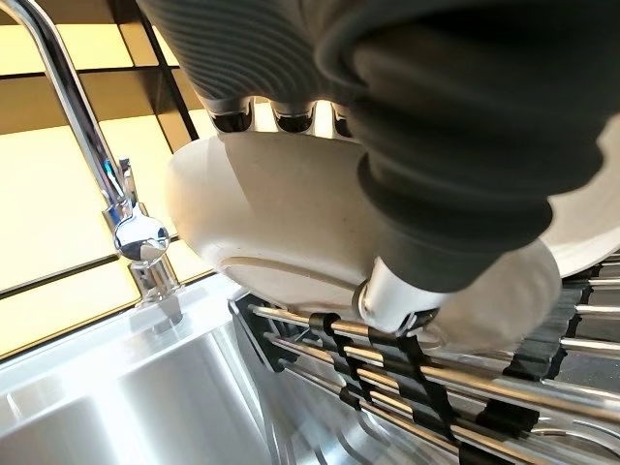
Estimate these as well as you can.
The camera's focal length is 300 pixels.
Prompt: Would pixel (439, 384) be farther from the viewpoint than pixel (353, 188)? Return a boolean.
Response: true

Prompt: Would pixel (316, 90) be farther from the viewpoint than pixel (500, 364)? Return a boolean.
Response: false

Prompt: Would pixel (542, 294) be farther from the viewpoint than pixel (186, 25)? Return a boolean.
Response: true

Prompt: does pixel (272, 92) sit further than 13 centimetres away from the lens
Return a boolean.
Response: false

